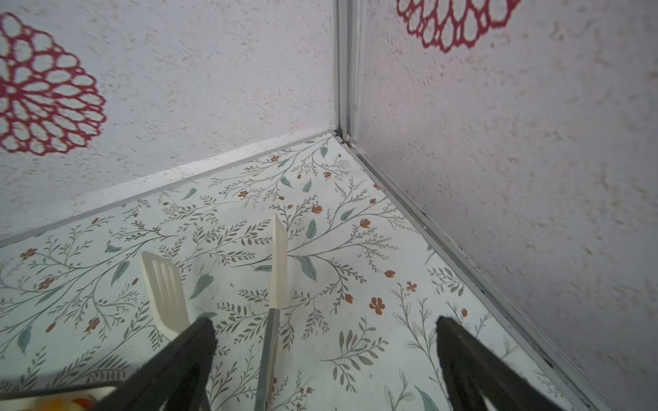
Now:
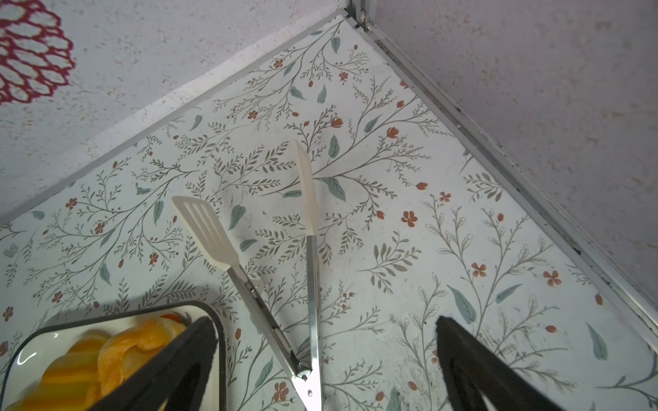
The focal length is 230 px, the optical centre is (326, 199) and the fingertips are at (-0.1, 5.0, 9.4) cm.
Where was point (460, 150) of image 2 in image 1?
[424, 245]
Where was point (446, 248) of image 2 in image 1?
[414, 341]
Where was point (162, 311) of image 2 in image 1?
[75, 392]
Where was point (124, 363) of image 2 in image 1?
out of view
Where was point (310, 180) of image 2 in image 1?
[284, 256]
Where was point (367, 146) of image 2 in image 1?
[342, 232]
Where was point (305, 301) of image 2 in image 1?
[254, 395]
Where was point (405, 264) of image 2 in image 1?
[371, 357]
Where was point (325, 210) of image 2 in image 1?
[294, 288]
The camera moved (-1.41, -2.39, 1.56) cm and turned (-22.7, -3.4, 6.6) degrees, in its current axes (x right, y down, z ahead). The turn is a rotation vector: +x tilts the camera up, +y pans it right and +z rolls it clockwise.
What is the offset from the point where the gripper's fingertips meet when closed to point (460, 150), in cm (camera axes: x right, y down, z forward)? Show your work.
In image 1: (424, 245)
Lens distortion: small
Without the rotation = (424, 245) rotated by (22.7, 3.4, -6.6) degrees = (441, 140)
Shift in x = 441 - 460 = -19 px
Pixels from centre = 441 - 326 = 115 px
Depth = (focal length · move right - pixels from centre · move ahead) / shift = (230 · (-1.41) - 115 · 1.56) / (-19) = (-324.3 - 179.4) / (-19) = -503.7 / (-19) = 26.5 cm
Right of the camera ≈ 15.4 cm
Down from the camera ≈ -5.3 cm
From the fingertips = (right, down, depth) - fingertips = (15.4, -5.3, 26.5) - (-0.1, 5.0, 9.4) = (15.5, -10.3, 17.1) cm
Between the fingers? no
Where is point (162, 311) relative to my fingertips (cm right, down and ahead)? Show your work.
In image 1: (75, 392)
Lens distortion: small
Without the rotation = (75, 392) rotated by (22.7, 3.4, -6.6) degrees = (163, 284)
Shift in y = 284 - 311 = -27 px
Pixels from centre = 284 - 199 = 85 px
Depth = (focal length · move down - pixels from centre · move ahead) / shift = (230 · (-2.39) - 85 · 1.56) / (-27) = (-549.7 - 132.6) / (-27) = -682.3 / (-27) = 25.3 cm
Right of the camera ≈ -18.1 cm
Down from the camera ≈ 11.5 cm
From the fingertips = (right, down, depth) - fingertips = (-18.1, 11.5, 25.3) - (-0.1, 5.0, 9.4) = (-18.0, 6.5, 15.9) cm
Between the fingers? no
